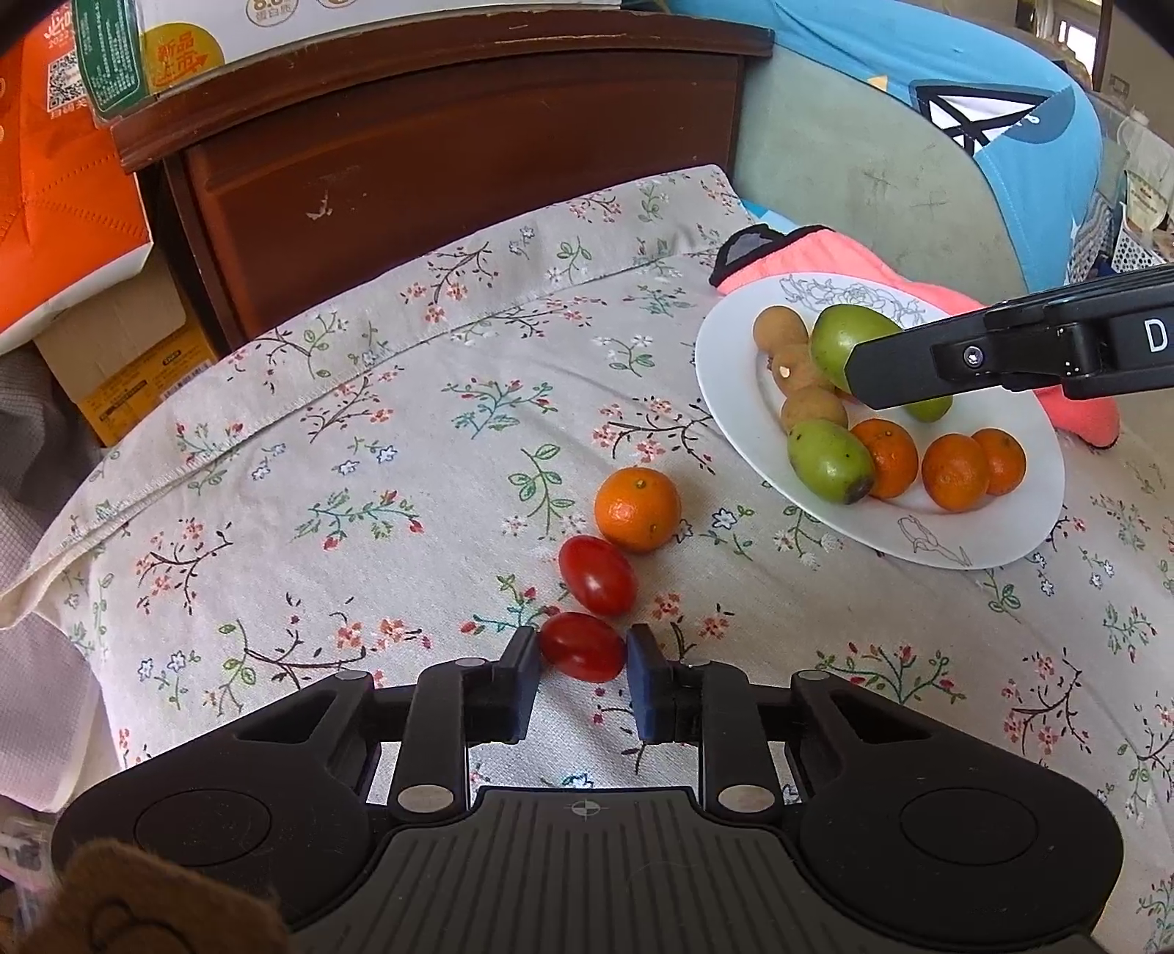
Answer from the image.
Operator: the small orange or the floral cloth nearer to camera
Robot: small orange
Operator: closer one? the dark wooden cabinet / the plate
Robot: plate
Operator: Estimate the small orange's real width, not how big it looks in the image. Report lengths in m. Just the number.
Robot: 0.030
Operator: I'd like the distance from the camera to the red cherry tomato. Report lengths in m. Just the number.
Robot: 0.156
